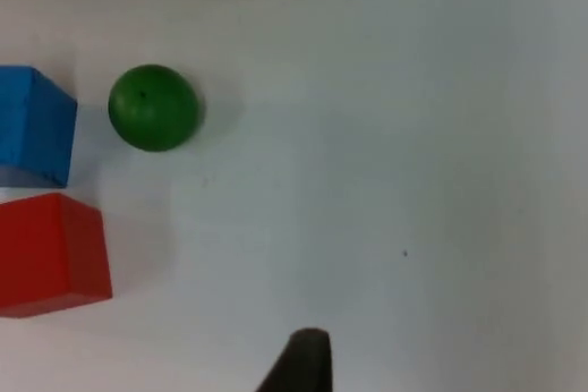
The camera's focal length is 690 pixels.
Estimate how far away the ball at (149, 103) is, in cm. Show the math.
True size ≈ 4.5 cm
Edges: (121, 75), (186, 141)
Size in the image = √((186 − 121)² + (141 − 75)²) = 93 px
Depth = focal length × true size ÷ size in the image = 690 × 4.5 ÷ 93 = 33.4 cm
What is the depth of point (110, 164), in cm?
37.7
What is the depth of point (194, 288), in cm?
36.0
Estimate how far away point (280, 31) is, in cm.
39.1
